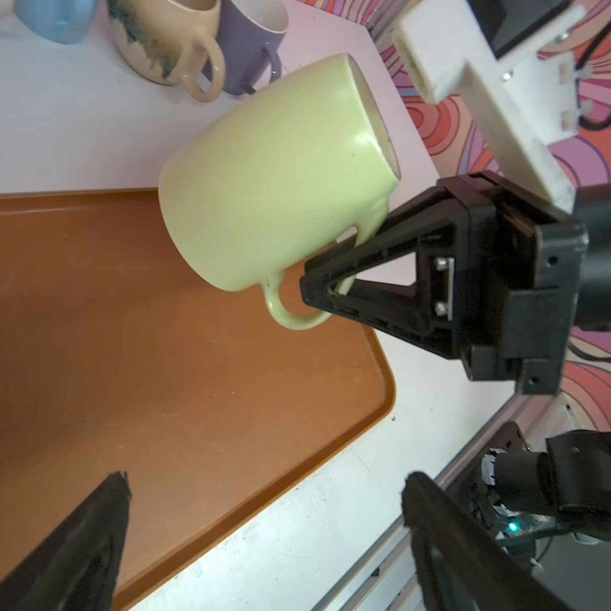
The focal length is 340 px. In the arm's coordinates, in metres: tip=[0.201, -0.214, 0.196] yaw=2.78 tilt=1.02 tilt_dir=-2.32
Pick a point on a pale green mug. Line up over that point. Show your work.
Pale green mug: pixel (288, 172)
Going straight down, the gripper lands at: (128, 481)
Gap right in the image ≈ 0.013 m
Gap up in the image ≈ 0.117 m
Image right, in the arm's axes = (cos(yaw), sin(yaw)) = (cos(2.78), sin(2.78)) = (-0.935, 0.354)
Image up, in the arm's axes = (-sin(yaw), cos(yaw)) = (-0.354, -0.935)
Move = gap right × image right + gap up × image up = 0.013 × (-0.935, 0.354) + 0.117 × (-0.354, -0.935) = (-0.054, -0.105) m
Goal = tip + move = (0.201, -0.214) + (-0.054, -0.105) = (0.147, -0.319) m
Distance to move = √((-0.054)² + (-0.105)²) = 0.118 m
Lined up before the move (within 0.02 m)? 0.118 ≥ 0.02, so no
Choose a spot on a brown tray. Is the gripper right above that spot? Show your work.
Brown tray: pixel (82, 363)
Going straight down, the gripper lands at: (128, 481)
Gap right in the image ≈ -0.043 m
Gap up in the image ≈ 0.070 m
Image right, in the arm's axes = (cos(yaw), sin(yaw)) = (cos(2.78), sin(2.78)) = (-0.935, 0.354)
Image up, in the arm's axes = (-sin(yaw), cos(yaw)) = (-0.354, -0.935)
Move = gap right × image right + gap up × image up = -0.043 × (-0.935, 0.354) + 0.070 × (-0.354, -0.935) = (0.015, -0.081) m
Goal = tip + move = (0.201, -0.214) + (0.015, -0.081) = (0.216, -0.295) m
Distance to move = √(0.015² + (-0.081)²) = 0.082 m
Lined up (within 0.02 m)? 0.082 ≥ 0.02, so no
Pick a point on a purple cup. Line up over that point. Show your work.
Purple cup: pixel (251, 49)
Going straight down, the gripper lands at: (128, 481)
Gap right in the image ≈ 0.050 m
Gap up in the image ≈ 0.390 m
Image right, in the arm's axes = (cos(yaw), sin(yaw)) = (cos(2.78), sin(2.78)) = (-0.935, 0.354)
Image up, in the arm's axes = (-sin(yaw), cos(yaw)) = (-0.354, -0.935)
Move = gap right × image right + gap up × image up = 0.050 × (-0.935, 0.354) + 0.390 × (-0.354, -0.935) = (-0.185, -0.347) m
Goal = tip + move = (0.201, -0.214) + (-0.185, -0.347) = (0.016, -0.561) m
Distance to move = √((-0.185)² + (-0.347)²) = 0.393 m
Lined up before the move (within 0.02 m)? 0.393 ≥ 0.02, so no
